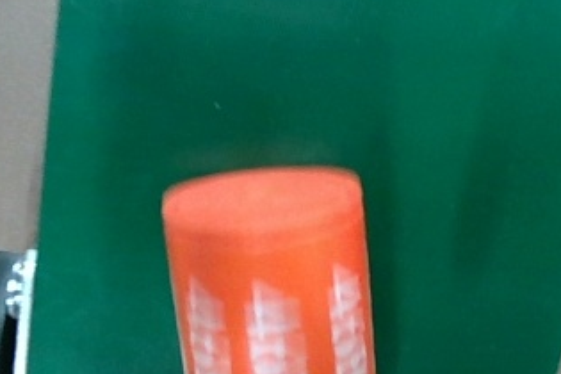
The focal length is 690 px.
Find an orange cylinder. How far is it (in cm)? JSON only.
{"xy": [269, 271], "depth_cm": 13.4}
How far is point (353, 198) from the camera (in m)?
0.151
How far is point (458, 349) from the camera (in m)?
0.195
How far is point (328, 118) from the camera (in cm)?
17.8
